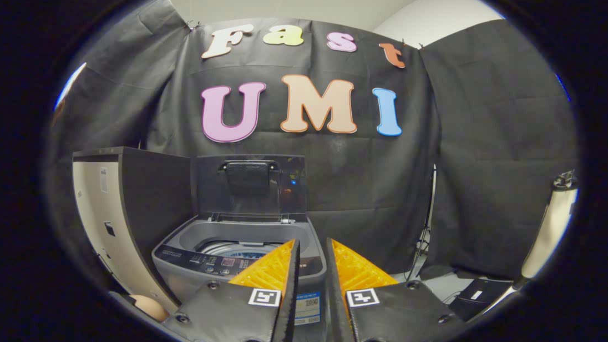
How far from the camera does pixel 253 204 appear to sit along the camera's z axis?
0.528 meters

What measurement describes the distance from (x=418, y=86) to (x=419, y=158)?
0.498m

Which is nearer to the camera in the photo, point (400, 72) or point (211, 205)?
point (211, 205)

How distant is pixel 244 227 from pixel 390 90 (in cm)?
94.8

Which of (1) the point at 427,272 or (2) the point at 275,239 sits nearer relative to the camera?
(2) the point at 275,239

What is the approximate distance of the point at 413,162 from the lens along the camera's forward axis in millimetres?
786

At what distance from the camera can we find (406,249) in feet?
2.786

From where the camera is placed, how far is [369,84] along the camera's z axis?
751 millimetres

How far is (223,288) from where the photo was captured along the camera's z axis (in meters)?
0.061

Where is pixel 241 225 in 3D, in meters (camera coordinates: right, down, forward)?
(-0.191, 0.186, 0.500)

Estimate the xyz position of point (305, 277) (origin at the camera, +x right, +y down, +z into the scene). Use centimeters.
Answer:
(-0.1, 21.8, 27.4)

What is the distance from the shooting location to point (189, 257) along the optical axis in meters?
0.280

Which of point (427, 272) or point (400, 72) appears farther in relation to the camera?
point (427, 272)

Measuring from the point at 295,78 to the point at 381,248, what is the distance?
1.020 m

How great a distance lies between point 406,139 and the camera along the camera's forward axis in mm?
784

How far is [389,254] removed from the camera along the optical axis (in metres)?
0.811

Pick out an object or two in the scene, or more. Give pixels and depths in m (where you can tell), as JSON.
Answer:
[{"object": "metal drum", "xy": [231, 249], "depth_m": 0.497}, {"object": "lid", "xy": [250, 187], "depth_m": 0.522}, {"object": "tall cabinet", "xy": [126, 207]}, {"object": "dark control panel", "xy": [203, 260], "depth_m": 0.282}]

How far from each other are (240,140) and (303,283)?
63.2 cm
